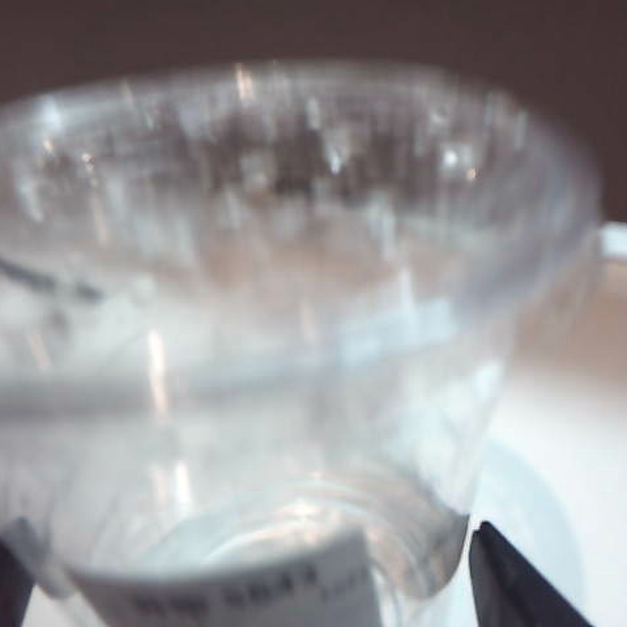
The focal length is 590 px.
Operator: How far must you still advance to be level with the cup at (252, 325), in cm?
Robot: ~16.1 cm
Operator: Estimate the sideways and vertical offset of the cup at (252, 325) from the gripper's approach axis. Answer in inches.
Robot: left: 0.8 in and down: 2.5 in
